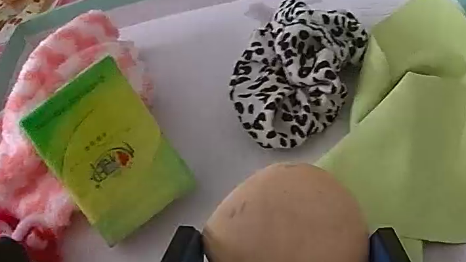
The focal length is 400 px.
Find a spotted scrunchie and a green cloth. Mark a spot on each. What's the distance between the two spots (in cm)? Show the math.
Spotted scrunchie: at (286, 85), depth ≈ 17.7 cm
Green cloth: at (428, 157), depth ≈ 16.2 cm
Gap across the image ≈ 6.7 cm
Depth gap = 17.7 - 16.2 = 1.5 cm
Distance = √(gap across the image² + depth gap²) = √(6.7² + 1.5²) = 6.9 cm
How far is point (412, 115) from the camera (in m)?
0.169
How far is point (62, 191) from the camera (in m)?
0.163
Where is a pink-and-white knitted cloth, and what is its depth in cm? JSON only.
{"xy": [23, 186], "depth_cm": 16.7}
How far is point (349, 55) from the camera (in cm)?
17.9
